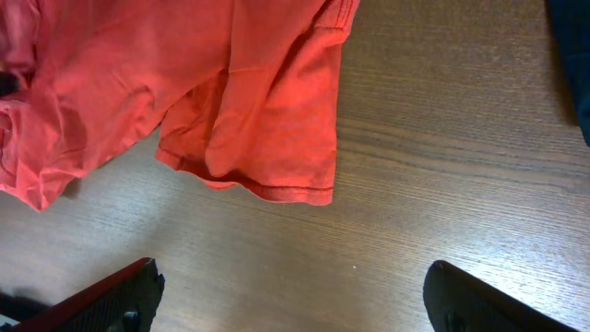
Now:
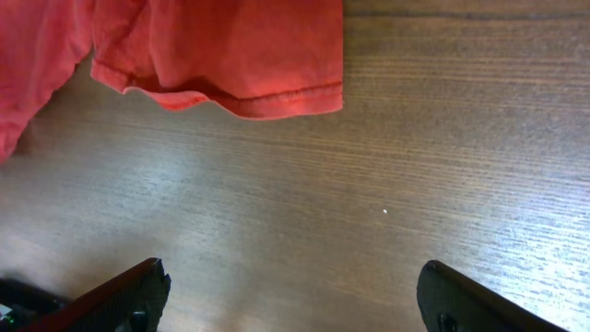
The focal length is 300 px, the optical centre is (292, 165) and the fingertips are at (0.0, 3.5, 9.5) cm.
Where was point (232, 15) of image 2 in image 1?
[265, 135]
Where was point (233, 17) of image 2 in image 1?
[265, 137]
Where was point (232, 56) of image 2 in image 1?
[261, 159]
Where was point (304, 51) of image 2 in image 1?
[310, 165]
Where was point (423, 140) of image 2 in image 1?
[380, 226]
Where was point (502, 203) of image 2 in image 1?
[424, 268]
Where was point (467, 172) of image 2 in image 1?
[405, 248]
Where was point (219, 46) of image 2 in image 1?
[253, 152]
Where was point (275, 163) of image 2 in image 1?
[282, 229]
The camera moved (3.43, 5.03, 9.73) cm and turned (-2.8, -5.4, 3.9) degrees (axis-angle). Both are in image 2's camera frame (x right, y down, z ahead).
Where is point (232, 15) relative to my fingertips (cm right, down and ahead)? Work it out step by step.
Same point in image 1: (265, 135)
Lens distortion: small
With the camera's turn undone = (265, 135) rotated by (2.8, 5.4, -3.9) degrees = (291, 121)
Shift in y = 121 - 15 = 106 px
Pixels from centre = 121 - 165 = -44 px
Depth = (focal length * move down - pixels from centre * move ahead) / shift = (300 * 5.03 - (-44) * 9.73) / 106 = (1509 - (-428.12)) / 106 = 1937.12 / 106 = 18.3 cm
Right of the camera = (x - centre x) * depth / focal length = (232 - 292) * 18.3 / 300 = -3.7 cm
Down from the camera = (y - centre y) * depth / focal length = (15 - 165) * 18.3 / 300 = -9.2 cm
From the fingertips = (right, down, depth) - fingertips = (-3.7, -9.2, 18.3) - (0.0, 3.5, 9.5) = (-3.7, -12.7, 8.8) cm
Between the fingers? no
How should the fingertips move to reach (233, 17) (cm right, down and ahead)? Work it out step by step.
Same point in image 1: (265, 137)
Lens distortion: small
With the camera's turn undone = (265, 137) rotated by (2.8, 5.4, -3.9) degrees = (291, 123)
Shift in y = 123 - 17 = 106 px
Pixels from centre = 123 - 165 = -42 px
Depth = (focal length * move down - pixels from centre * move ahead) / shift = (300 * 5.03 - (-42) * 9.73) / 106 = (1509 - (-408.66)) / 106 = 1917.66 / 106 = 18.1 cm
Right of the camera = (x - centre x) * depth / focal length = (233 - 292) * 18.1 / 300 = -3.6 cm
Down from the camera = (y - centre y) * depth / focal length = (17 - 165) * 18.1 / 300 = -8.9 cm
From the fingertips = (right, down, depth) - fingertips = (-3.6, -8.9, 18.1) - (0.0, 3.5, 9.5) = (-3.6, -12.4, 8.6) cm
Between the fingers? no
